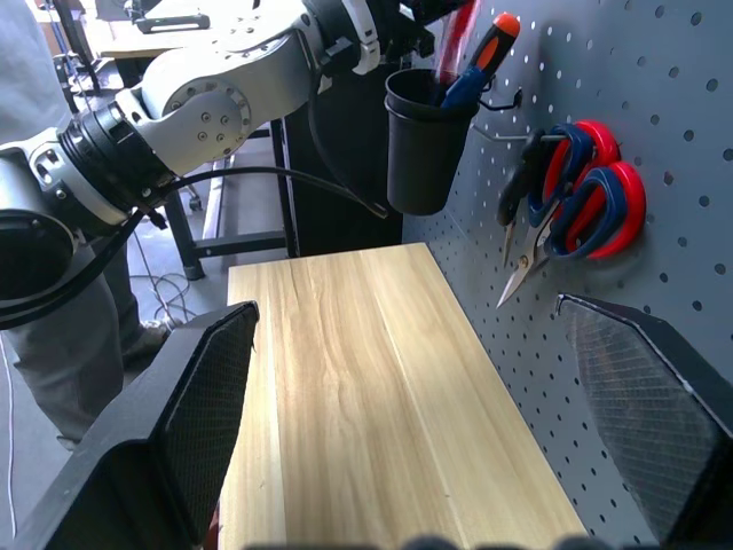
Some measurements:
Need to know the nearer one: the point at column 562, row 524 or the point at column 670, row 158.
the point at column 670, row 158

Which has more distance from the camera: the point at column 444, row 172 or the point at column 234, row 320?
the point at column 444, row 172

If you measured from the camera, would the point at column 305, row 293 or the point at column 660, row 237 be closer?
the point at column 660, row 237

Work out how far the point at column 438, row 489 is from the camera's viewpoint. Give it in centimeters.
38.4 cm

